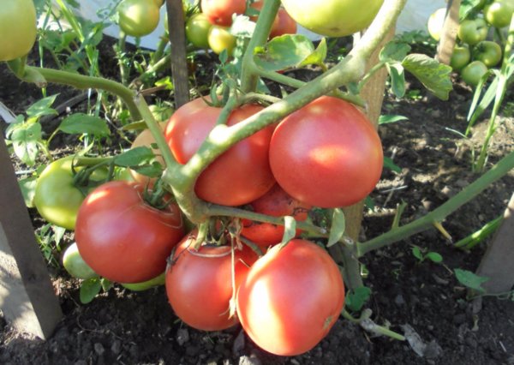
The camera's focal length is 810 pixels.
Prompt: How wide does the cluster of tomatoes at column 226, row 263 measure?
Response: 24.3 cm

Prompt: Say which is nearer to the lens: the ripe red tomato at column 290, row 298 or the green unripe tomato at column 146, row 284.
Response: the ripe red tomato

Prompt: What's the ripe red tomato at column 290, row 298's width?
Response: 7.5 cm

